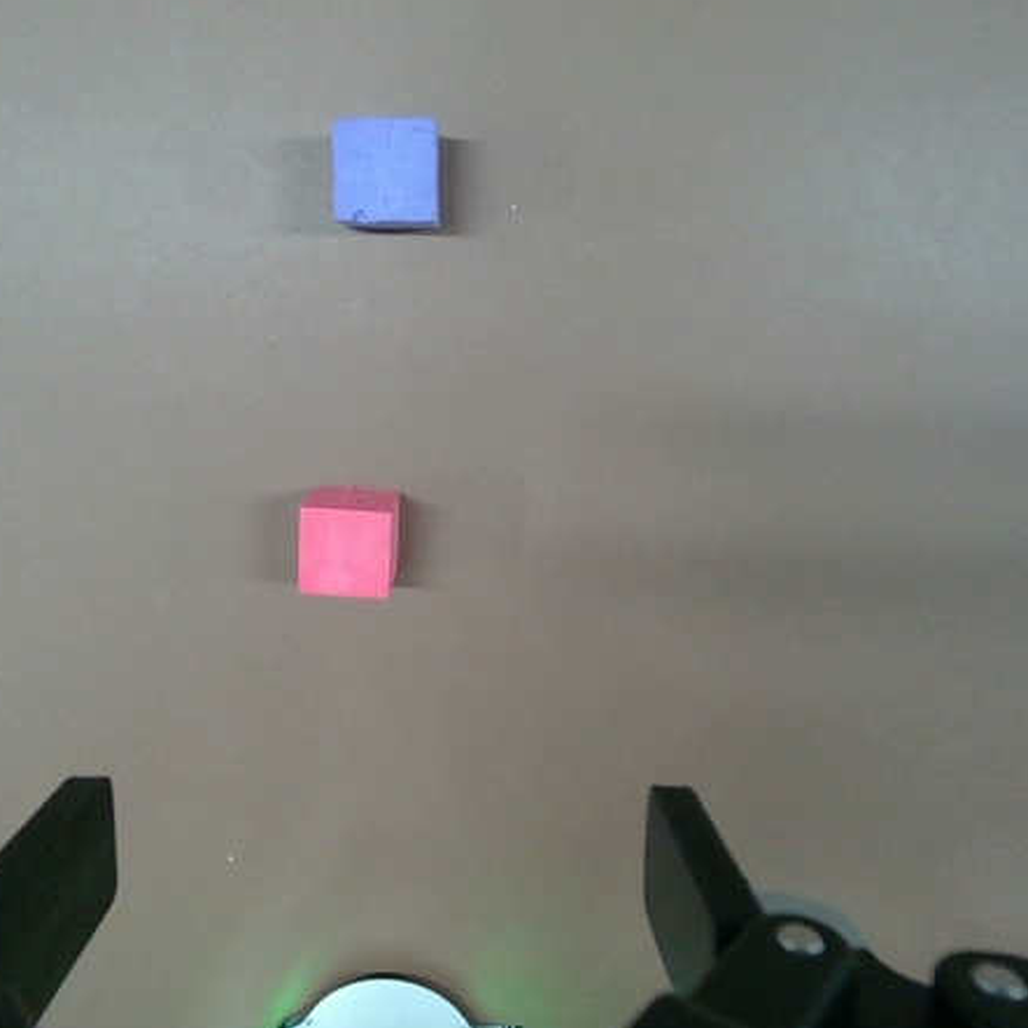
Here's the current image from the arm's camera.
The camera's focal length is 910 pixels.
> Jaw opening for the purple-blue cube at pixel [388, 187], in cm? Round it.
About 6 cm across.
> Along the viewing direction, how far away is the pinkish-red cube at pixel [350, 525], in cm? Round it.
58 cm, roughly.
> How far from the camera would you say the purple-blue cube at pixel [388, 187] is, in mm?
That's 534 mm.
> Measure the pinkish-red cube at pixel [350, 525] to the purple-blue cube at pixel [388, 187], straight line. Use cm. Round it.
The distance is about 21 cm.
